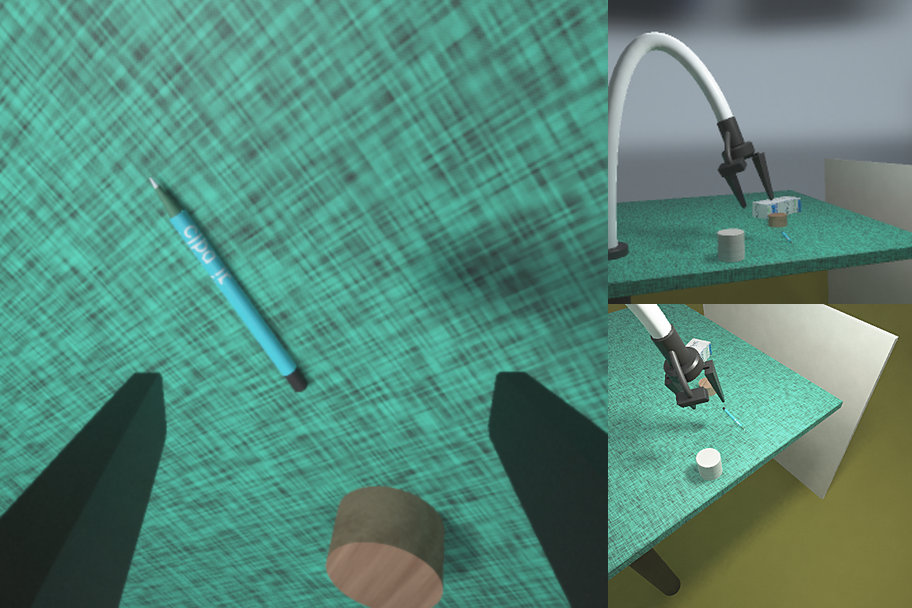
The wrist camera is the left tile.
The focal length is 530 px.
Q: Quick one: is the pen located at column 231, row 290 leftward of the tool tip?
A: yep
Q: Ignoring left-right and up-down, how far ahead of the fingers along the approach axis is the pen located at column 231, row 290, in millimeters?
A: approx. 105 mm
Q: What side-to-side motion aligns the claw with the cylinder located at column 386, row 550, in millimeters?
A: 37 mm right
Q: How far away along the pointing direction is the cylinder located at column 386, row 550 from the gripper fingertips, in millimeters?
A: approx. 82 mm
